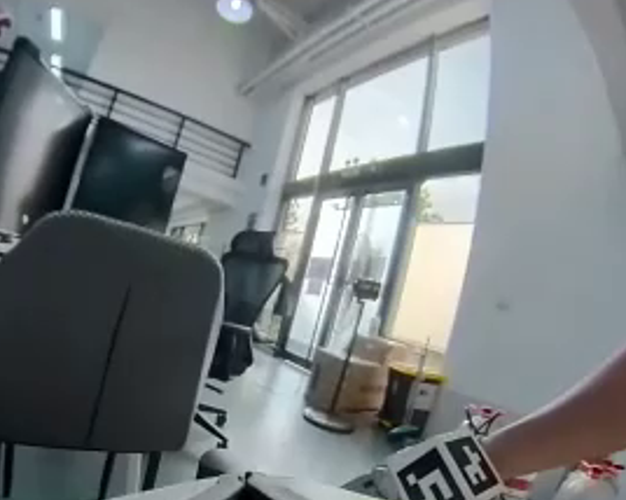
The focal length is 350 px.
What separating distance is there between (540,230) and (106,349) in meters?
2.841

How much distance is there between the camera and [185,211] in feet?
20.422

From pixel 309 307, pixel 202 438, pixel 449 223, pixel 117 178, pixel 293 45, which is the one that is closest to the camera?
pixel 117 178

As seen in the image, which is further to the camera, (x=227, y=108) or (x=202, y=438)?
(x=227, y=108)

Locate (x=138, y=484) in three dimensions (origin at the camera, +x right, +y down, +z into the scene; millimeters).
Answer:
(-533, 756, 880)

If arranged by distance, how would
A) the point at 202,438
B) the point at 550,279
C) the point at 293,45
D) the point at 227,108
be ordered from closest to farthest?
the point at 202,438, the point at 550,279, the point at 293,45, the point at 227,108

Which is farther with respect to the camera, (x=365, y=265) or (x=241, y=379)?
(x=365, y=265)

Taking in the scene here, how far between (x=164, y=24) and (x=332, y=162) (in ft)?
12.519

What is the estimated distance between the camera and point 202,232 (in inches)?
256.22

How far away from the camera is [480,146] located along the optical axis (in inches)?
127.79

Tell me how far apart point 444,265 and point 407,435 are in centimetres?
156.7

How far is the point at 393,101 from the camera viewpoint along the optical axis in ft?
14.415

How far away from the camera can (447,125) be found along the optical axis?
12.055 ft

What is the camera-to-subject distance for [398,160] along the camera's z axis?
3971 millimetres

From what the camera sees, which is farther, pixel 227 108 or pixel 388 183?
pixel 227 108

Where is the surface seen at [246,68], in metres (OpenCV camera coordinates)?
(-1.103, -3.375, 6.216)

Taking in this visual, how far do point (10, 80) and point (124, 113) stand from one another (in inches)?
210.84

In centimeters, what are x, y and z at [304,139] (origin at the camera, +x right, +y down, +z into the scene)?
(-9.6, -177.6, 566.9)

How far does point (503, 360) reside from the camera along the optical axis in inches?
94.44

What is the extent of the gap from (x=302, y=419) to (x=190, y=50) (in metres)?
6.069

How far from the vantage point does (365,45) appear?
4529 mm

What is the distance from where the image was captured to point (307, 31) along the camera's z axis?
5184 mm

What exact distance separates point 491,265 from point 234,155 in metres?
4.799
